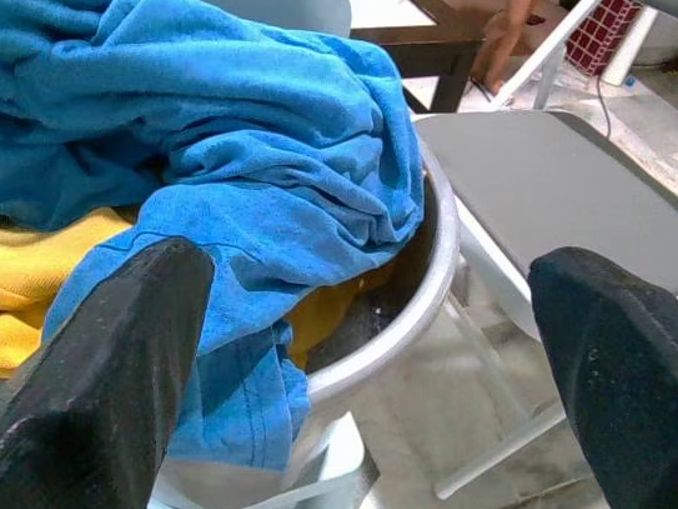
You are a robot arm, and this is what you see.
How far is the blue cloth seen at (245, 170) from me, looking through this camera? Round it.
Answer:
That's 23 centimeters.
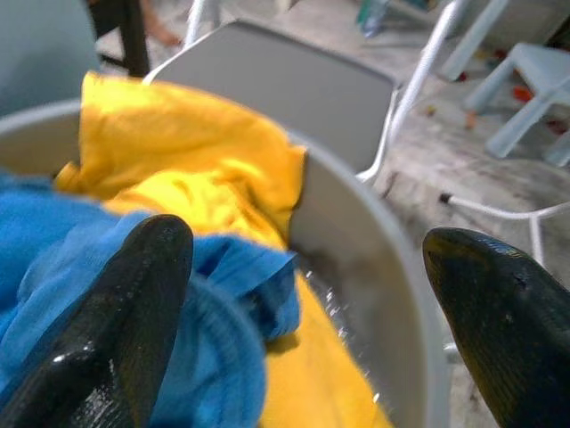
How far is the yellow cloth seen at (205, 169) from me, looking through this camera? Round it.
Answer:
That's 32 centimeters.
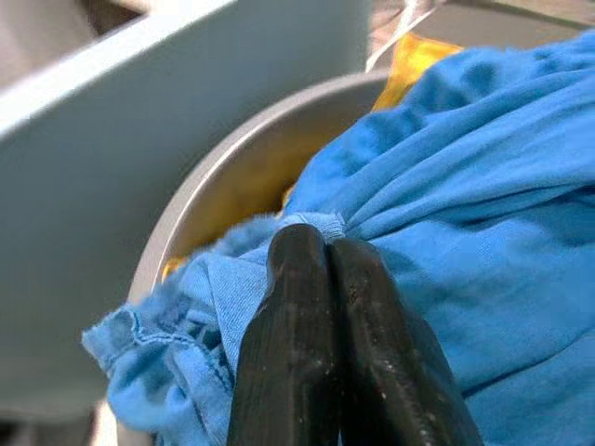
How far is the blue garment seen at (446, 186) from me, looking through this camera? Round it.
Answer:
That's 12 centimeters.
